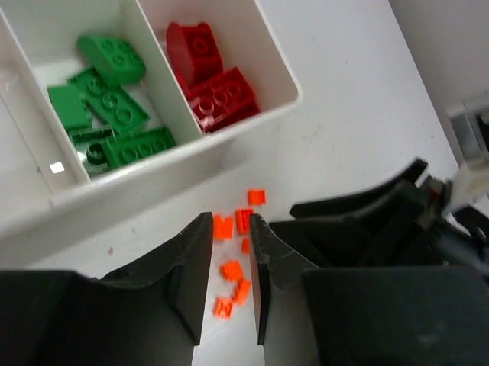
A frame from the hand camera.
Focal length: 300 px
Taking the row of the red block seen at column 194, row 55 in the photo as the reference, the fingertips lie below it.
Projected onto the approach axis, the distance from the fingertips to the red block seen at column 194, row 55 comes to 0.18 metres.
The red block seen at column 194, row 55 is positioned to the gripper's left.
